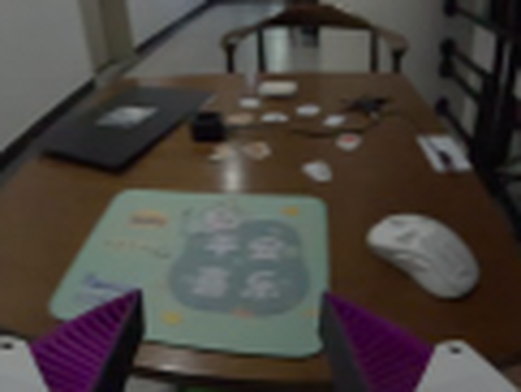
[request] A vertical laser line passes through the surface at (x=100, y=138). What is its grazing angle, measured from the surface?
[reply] About 89°.
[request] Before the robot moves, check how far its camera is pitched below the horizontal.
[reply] About 37°.
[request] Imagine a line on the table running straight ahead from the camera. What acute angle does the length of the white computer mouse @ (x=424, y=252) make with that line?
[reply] About 40°.
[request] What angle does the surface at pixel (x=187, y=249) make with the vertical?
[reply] About 89°.
